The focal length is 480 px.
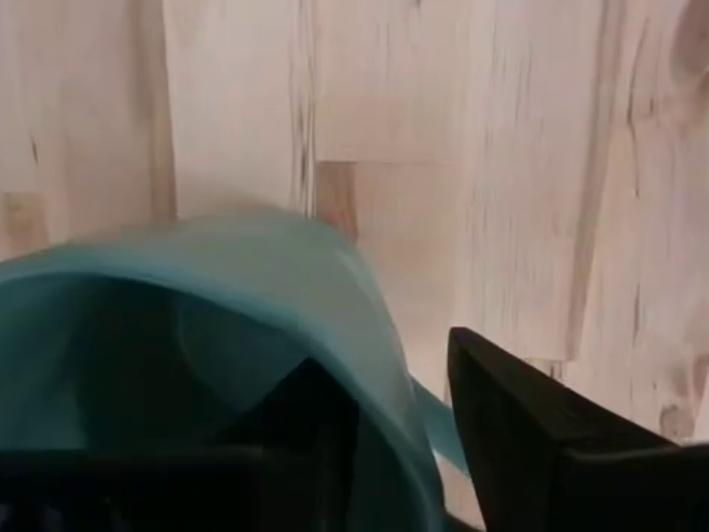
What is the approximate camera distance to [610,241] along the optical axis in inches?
5.79

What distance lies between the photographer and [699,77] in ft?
0.44

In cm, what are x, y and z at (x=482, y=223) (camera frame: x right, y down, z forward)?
(4.0, -1.3, 14.8)

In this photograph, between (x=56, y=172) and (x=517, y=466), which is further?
(x=56, y=172)

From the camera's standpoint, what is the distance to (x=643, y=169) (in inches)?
5.56

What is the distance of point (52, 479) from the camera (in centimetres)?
3.5

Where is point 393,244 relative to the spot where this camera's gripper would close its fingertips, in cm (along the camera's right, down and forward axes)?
(-0.1, -2.6, 4.3)

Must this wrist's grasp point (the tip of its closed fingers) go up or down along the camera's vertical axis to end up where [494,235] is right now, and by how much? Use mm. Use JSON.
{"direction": "up", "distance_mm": 28}

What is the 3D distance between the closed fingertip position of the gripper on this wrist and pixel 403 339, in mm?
51

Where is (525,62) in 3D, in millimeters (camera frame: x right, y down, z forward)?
(49, -58, 136)

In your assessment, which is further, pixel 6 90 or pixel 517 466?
pixel 6 90

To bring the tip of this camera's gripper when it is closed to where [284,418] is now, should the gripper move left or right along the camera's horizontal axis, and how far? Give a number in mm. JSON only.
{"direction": "left", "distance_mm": 23}

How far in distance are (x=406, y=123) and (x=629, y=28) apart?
0.07m

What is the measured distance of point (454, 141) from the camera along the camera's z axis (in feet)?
0.47

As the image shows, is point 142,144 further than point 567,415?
Yes

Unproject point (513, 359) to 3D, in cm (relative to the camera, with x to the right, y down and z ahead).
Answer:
(2.9, 1.7, 8.7)

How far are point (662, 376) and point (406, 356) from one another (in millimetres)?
86

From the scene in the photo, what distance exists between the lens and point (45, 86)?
0.15m

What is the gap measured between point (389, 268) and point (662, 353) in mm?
95

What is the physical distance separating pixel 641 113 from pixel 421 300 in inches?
3.37

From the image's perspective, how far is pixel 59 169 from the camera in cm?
15.2

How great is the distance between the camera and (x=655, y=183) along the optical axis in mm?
142

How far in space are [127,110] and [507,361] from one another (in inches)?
5.14

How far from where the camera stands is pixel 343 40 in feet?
0.45

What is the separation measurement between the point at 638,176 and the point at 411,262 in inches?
2.88
